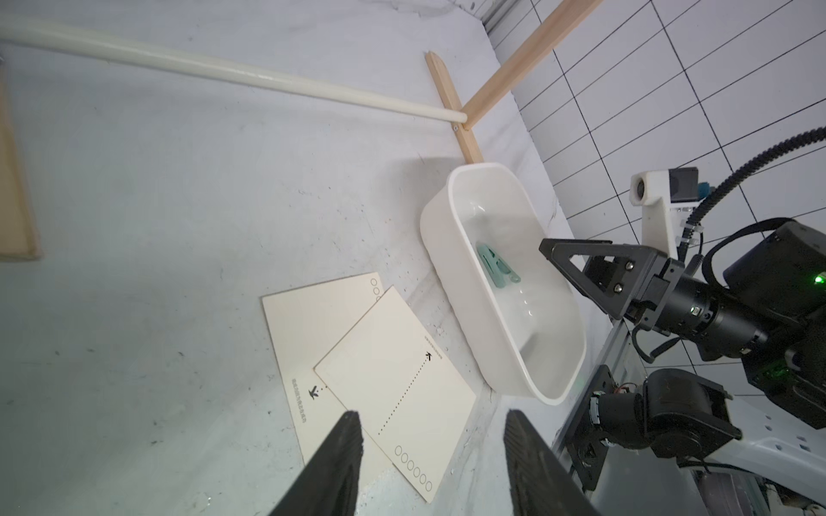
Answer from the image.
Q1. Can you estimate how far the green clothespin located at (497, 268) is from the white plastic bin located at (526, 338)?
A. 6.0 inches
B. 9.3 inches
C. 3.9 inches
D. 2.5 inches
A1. C. 3.9 inches

